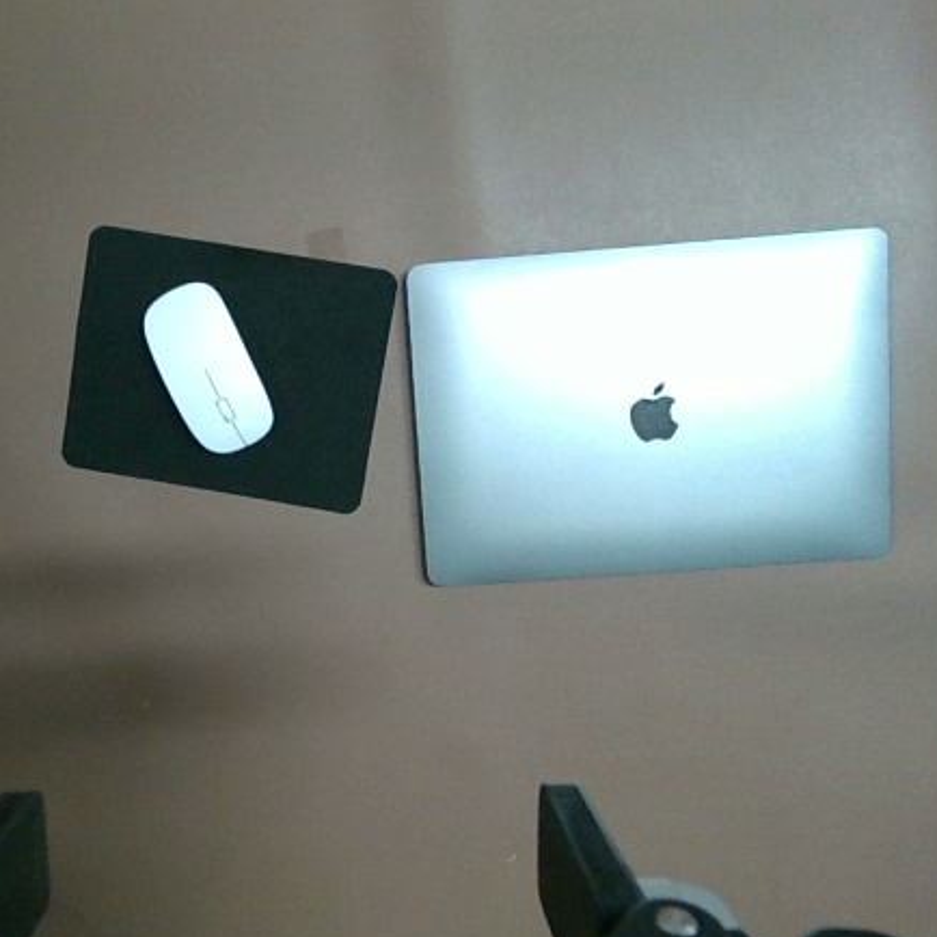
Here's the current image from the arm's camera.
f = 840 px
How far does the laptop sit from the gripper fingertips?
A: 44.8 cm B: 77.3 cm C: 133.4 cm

A

